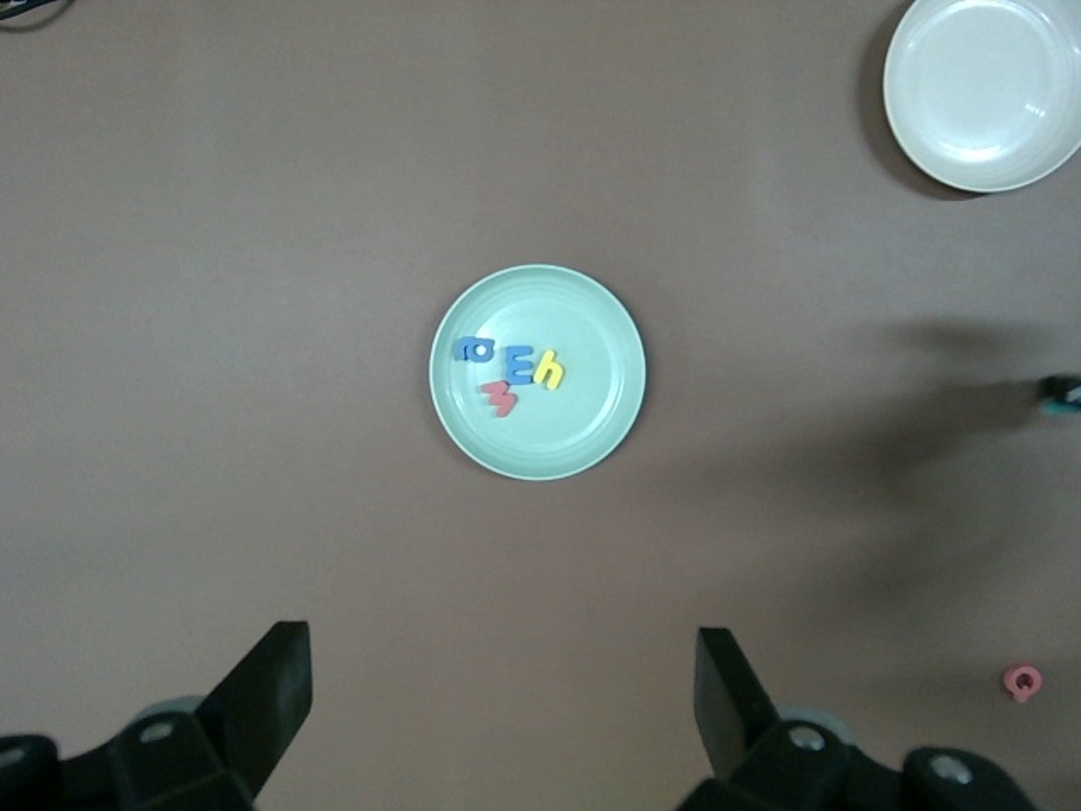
[request] Any idea how wide the green plate near [561, 429] is? A rough figure will do.
[reply] 8 in
[request] How far does the green plate near [561, 429] lie from the point of view of this shot? A rough figure will do.
[reply] 25 in
